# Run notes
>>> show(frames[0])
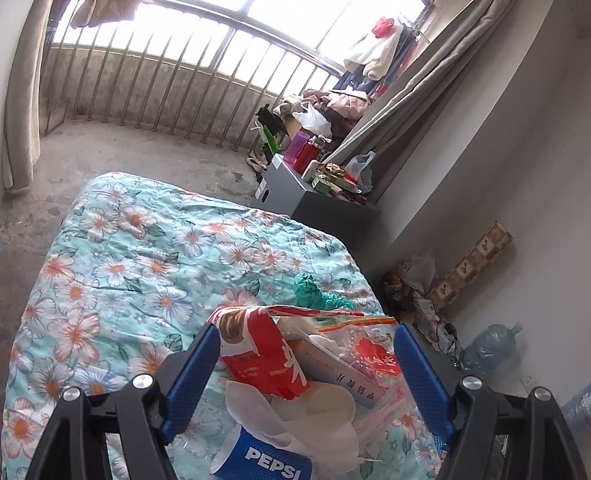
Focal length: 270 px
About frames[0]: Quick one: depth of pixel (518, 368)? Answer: About 1134 mm.
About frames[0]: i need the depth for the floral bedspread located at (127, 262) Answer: About 328 mm.
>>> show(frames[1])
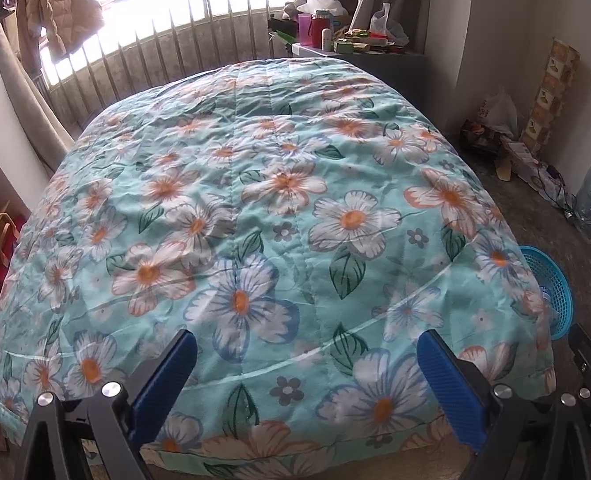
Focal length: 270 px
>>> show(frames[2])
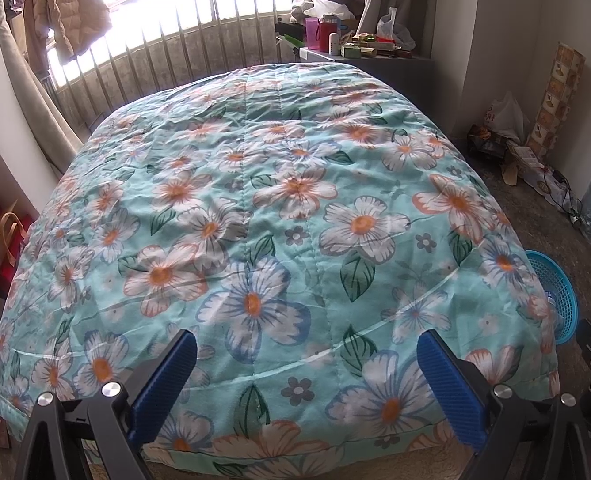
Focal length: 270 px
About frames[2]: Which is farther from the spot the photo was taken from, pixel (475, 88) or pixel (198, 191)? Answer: Pixel (475, 88).
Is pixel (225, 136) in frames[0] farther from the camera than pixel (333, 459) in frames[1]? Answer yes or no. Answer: Yes.
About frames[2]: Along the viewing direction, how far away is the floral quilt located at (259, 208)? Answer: About 224 mm.
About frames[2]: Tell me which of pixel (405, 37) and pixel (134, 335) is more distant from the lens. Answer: Pixel (405, 37).
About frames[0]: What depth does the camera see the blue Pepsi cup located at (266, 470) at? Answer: About 166 mm.
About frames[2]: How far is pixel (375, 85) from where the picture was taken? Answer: About 370 mm.
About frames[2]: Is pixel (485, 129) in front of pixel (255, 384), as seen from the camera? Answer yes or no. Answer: No.
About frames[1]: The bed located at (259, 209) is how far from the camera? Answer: About 214 mm.
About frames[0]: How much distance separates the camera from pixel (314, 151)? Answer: About 1206 mm.
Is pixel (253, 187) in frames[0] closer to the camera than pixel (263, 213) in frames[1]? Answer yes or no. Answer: No.
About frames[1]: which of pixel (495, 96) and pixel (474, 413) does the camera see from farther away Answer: Pixel (495, 96).
